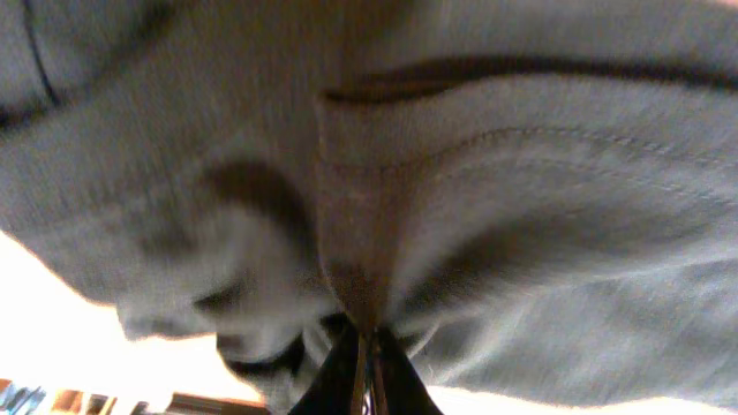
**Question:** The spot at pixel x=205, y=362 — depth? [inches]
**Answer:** Somewhere near 10.9 inches.

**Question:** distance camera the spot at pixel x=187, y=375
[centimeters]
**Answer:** 31.1 centimeters.

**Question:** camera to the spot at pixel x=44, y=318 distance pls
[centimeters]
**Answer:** The spot at pixel x=44, y=318 sits about 25.2 centimeters away.

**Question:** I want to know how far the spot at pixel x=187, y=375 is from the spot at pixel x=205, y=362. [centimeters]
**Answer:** Around 5.4 centimeters.

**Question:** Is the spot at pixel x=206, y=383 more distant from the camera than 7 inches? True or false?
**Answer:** True

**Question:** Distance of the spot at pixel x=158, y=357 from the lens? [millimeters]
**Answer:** 284 millimeters.

